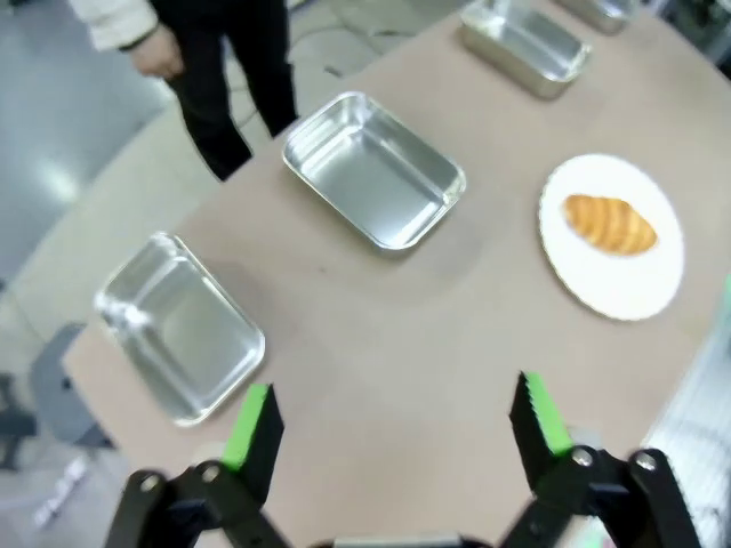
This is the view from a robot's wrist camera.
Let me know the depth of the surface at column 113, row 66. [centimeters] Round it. 167 centimeters.
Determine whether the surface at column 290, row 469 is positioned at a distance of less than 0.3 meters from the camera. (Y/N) N.
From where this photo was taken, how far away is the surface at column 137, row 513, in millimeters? 75 millimeters.
